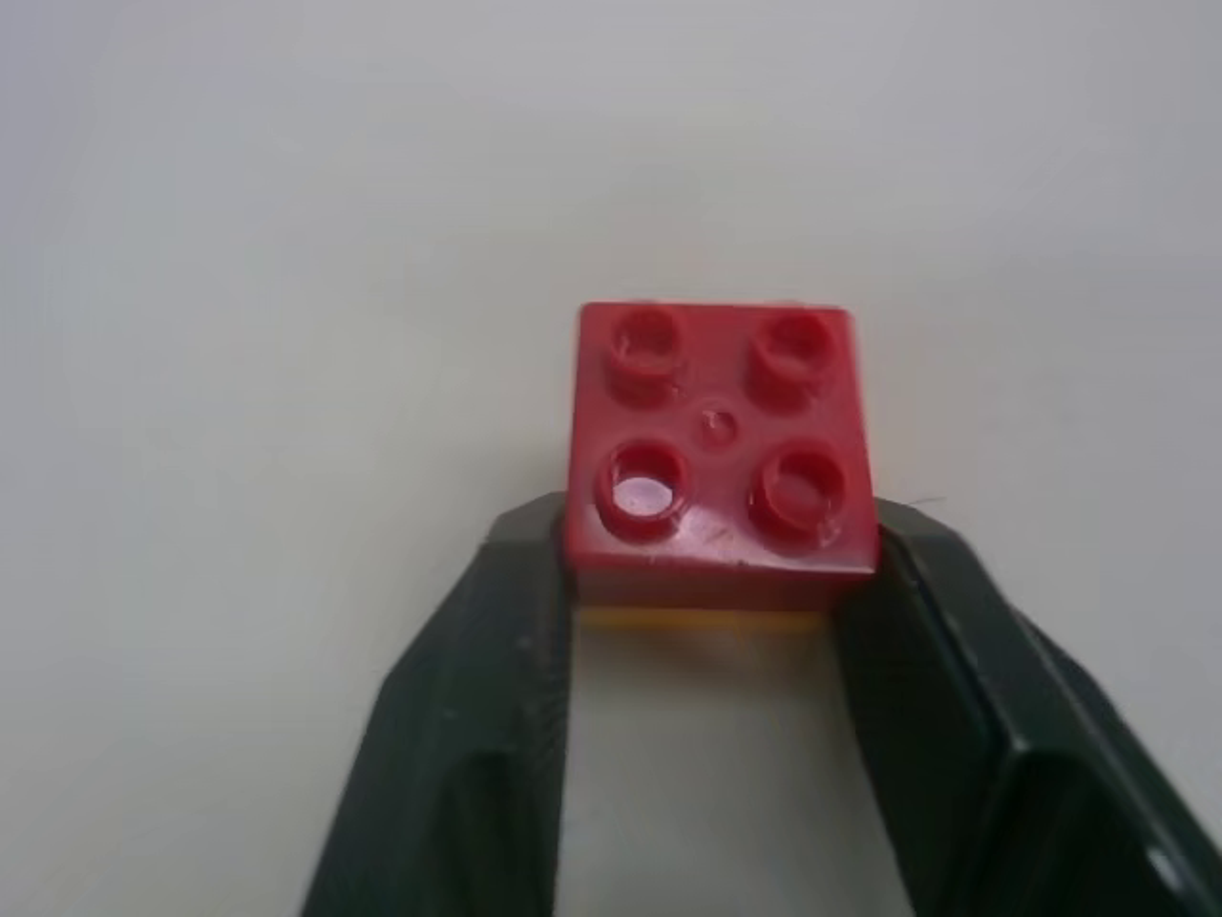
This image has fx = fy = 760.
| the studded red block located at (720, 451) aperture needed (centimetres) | 3.2 |
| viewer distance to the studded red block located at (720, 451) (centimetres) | 8.2 |
